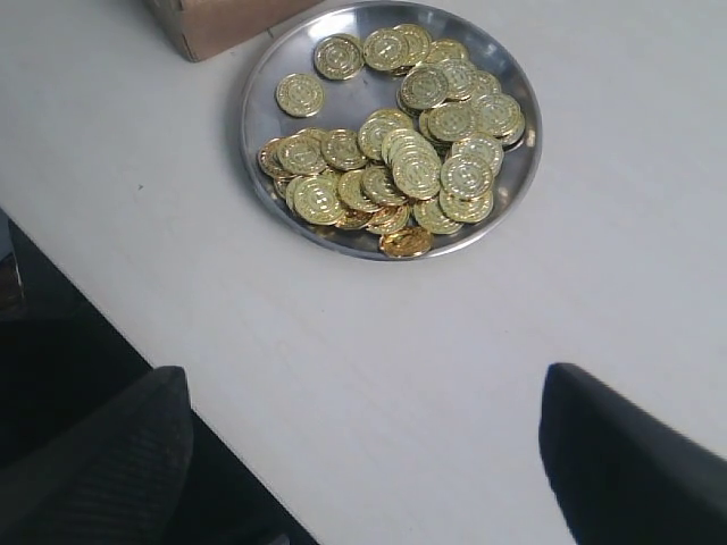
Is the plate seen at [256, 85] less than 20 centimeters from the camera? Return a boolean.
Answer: False
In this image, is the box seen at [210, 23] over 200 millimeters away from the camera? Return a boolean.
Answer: True
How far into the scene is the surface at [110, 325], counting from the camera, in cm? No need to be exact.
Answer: 35
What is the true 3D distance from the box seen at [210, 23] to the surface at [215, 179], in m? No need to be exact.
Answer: 0.11
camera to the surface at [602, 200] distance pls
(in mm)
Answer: 388
